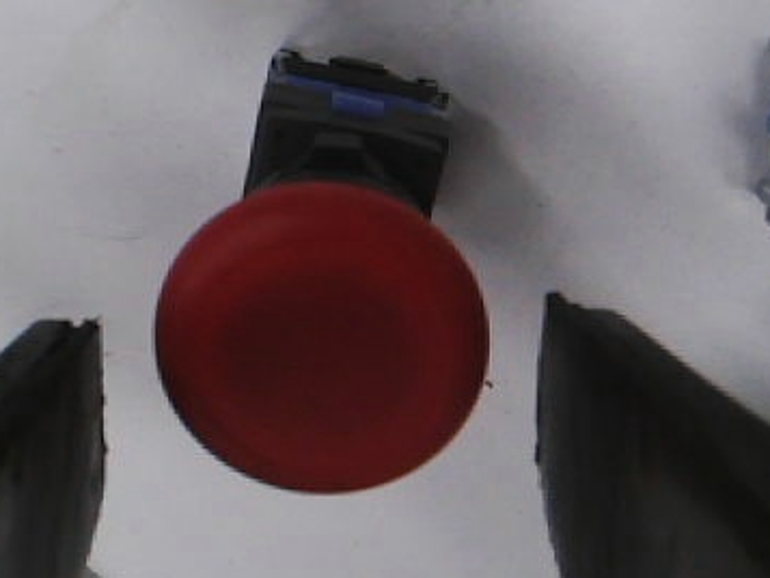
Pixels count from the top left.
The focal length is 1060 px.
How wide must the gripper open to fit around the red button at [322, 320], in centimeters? 3.8 cm
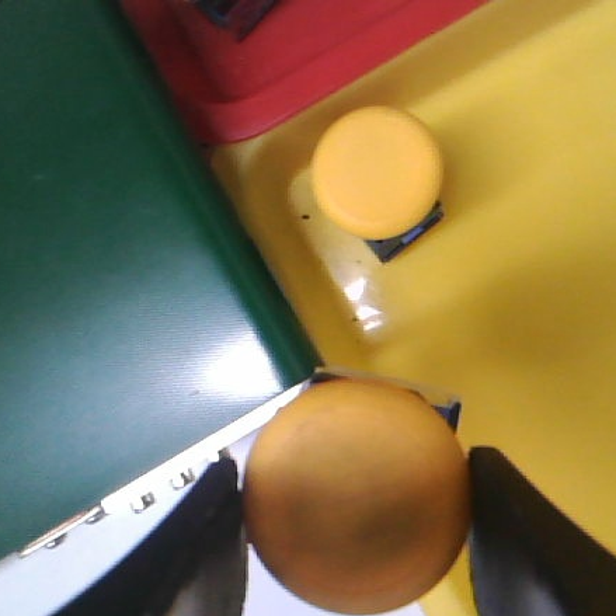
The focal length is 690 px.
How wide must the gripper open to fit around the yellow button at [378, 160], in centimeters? 3.8 cm
